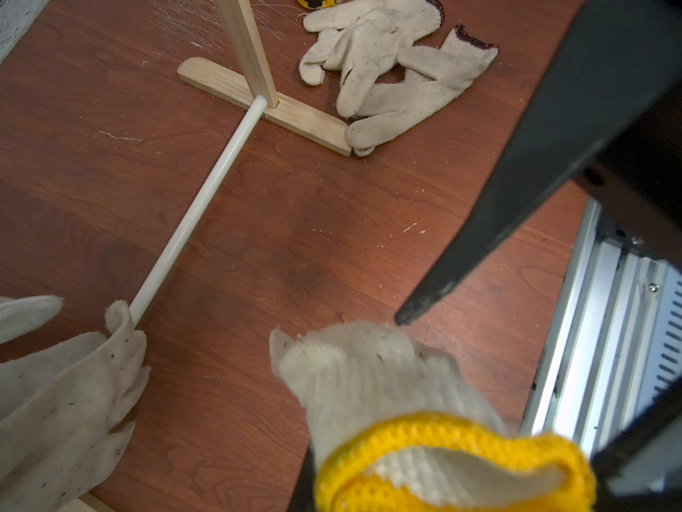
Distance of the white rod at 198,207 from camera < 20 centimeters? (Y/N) N
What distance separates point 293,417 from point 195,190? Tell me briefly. Around 25.4 centimeters.
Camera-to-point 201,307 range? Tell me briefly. About 30.1 centimeters.
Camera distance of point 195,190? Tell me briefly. Point 195,190 sits about 32.6 centimeters away.
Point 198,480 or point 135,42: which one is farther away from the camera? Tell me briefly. Point 135,42, I'd say.
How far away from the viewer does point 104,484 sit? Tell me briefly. 26.8 centimeters, roughly.
